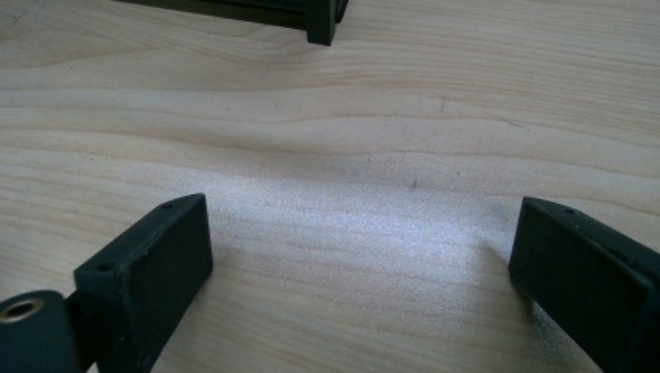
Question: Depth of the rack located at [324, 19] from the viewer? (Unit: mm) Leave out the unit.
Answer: 96

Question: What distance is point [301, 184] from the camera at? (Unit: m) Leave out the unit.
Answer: 0.081

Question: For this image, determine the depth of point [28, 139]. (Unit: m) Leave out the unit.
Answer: 0.086

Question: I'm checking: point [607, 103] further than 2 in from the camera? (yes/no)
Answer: Yes.

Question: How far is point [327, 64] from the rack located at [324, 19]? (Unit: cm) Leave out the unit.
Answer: 1.2

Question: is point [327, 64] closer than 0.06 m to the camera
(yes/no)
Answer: No.

